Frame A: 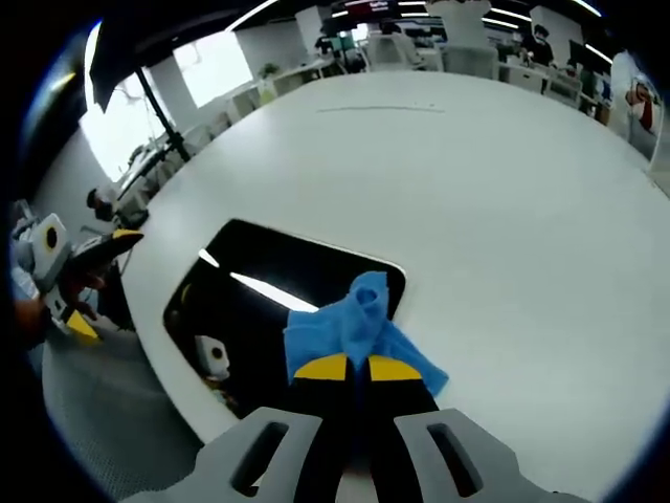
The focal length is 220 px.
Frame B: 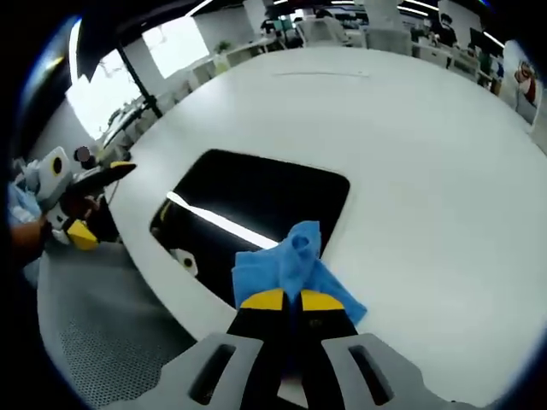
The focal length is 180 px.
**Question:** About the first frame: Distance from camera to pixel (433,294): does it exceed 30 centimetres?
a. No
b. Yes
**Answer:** a

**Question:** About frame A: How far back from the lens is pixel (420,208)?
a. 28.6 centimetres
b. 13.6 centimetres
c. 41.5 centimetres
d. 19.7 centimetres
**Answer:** d

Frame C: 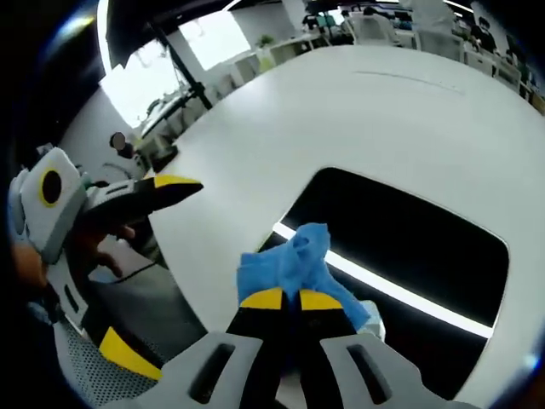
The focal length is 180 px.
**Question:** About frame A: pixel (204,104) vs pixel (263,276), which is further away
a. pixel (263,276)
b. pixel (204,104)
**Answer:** b

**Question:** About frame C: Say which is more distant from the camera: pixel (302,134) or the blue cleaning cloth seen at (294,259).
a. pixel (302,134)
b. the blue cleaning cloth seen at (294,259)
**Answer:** a

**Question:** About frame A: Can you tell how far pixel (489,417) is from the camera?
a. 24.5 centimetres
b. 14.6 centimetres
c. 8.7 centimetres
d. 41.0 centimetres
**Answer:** c

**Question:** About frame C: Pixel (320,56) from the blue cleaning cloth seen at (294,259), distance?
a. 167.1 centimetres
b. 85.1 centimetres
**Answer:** b

